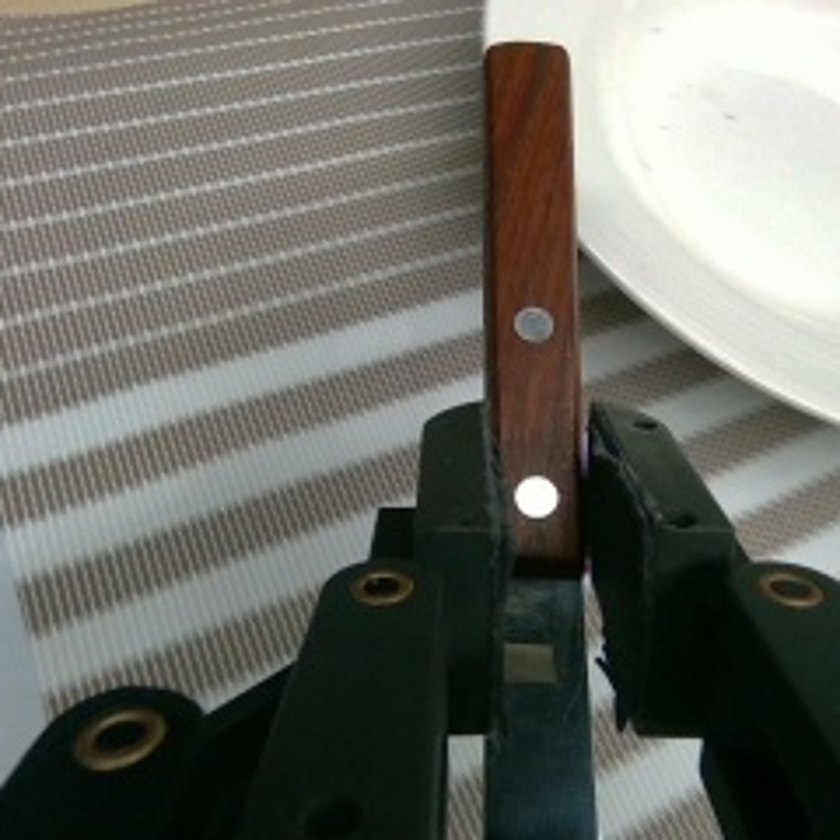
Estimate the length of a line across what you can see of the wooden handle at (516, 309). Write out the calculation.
Real size: about 1.1 cm
Opposite edges: (484, 311), (575, 308)
Apparent size = sqrt((575 - 484)^2 + (311 - 308)^2) = 91 px
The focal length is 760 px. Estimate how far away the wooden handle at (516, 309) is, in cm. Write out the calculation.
Distance = focal length * real size / apparent size = 760 * 1.1 / 91 = 9.2 cm
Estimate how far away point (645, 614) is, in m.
0.074
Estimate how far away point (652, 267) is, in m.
0.167
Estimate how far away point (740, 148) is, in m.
0.224
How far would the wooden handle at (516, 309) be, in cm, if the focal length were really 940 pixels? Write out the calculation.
Distance = focal length * real size / apparent size = 940 * 1.1 / 91 = 11.4 cm
